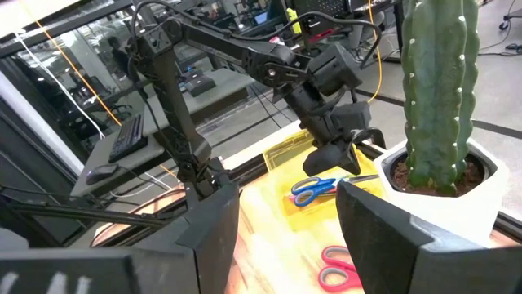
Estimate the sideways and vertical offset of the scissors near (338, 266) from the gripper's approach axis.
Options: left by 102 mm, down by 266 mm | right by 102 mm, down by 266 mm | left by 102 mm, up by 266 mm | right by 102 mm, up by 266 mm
right by 102 mm, down by 266 mm
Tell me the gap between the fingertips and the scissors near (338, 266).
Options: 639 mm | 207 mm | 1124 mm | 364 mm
364 mm
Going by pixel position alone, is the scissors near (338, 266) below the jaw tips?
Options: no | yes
yes
